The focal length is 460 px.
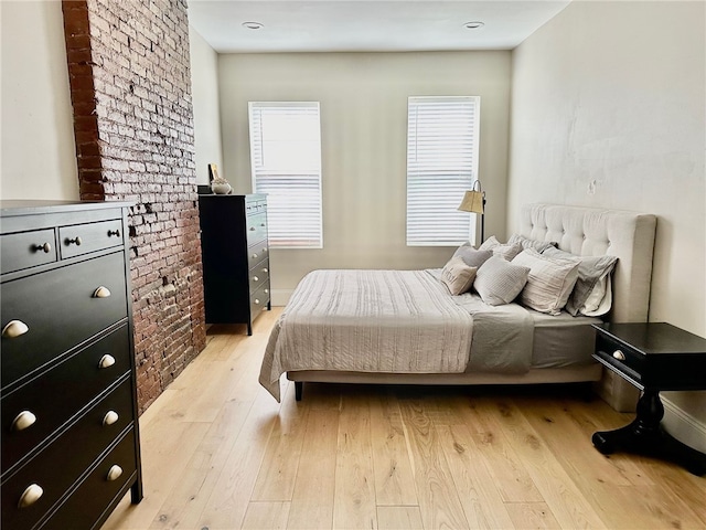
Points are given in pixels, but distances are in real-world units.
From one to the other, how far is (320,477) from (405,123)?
12.5ft

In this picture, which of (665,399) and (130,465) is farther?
(665,399)

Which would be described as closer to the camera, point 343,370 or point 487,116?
point 343,370

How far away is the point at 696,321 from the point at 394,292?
5.64 ft

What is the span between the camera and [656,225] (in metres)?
2.45

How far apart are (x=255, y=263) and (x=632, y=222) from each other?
2991mm

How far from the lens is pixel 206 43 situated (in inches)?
174

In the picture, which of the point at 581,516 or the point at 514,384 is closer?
the point at 581,516

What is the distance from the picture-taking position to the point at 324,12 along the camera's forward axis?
3.65 metres

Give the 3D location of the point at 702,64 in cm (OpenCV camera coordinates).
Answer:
(163, -94, 213)

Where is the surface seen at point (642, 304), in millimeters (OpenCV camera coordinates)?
(1606, 217, 2529)

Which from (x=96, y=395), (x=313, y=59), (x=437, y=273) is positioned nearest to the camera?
(x=96, y=395)

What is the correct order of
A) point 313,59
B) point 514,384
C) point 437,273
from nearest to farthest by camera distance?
point 514,384
point 437,273
point 313,59

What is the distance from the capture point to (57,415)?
136 centimetres

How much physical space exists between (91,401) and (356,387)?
177cm

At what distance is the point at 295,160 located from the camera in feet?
16.4

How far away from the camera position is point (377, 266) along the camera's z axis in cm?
513

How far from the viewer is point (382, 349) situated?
2594 mm

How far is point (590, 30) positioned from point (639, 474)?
9.22 feet

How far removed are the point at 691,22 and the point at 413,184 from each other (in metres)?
2.99

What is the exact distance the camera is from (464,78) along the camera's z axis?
4.80 metres

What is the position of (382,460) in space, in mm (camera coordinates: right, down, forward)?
(140, 936, 2180)

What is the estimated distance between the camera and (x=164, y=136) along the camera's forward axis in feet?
9.86
